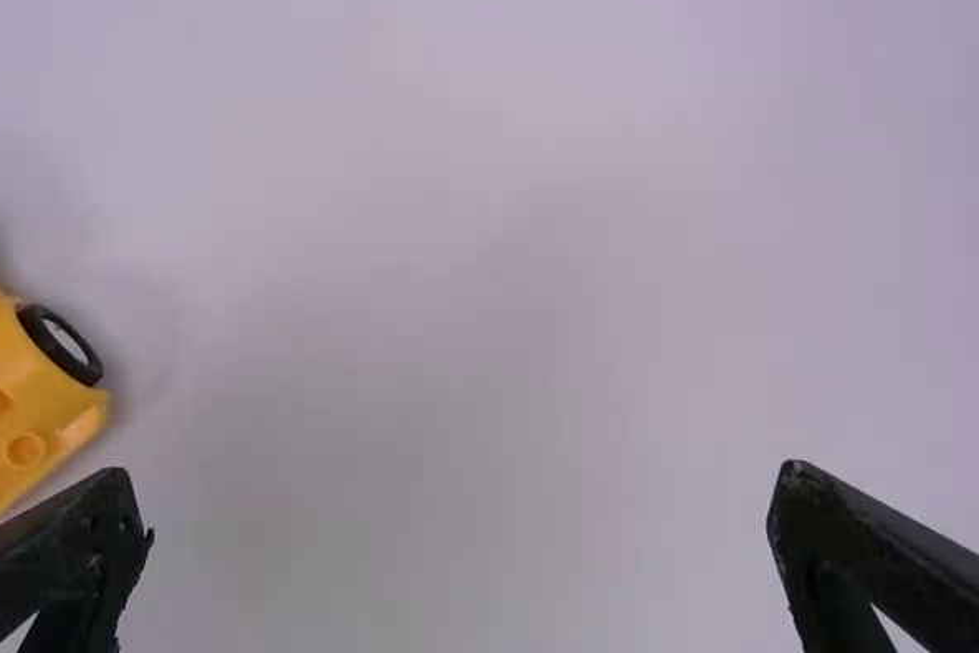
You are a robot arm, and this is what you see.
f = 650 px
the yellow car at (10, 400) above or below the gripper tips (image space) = above
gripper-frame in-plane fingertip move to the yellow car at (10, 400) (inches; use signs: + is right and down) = [-4.3, 1.0]
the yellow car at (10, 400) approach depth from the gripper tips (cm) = 5.6
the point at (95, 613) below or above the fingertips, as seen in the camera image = below
